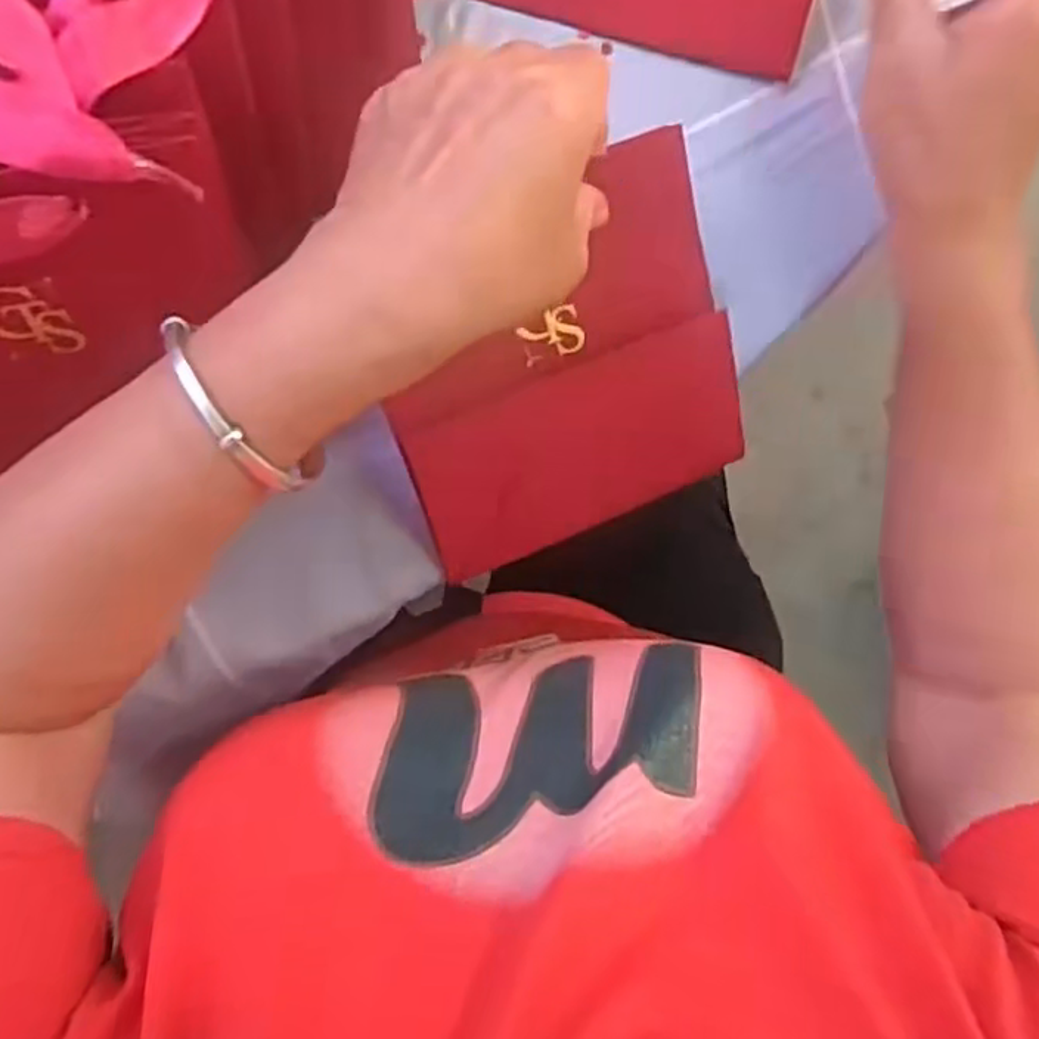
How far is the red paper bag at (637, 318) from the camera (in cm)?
34.8
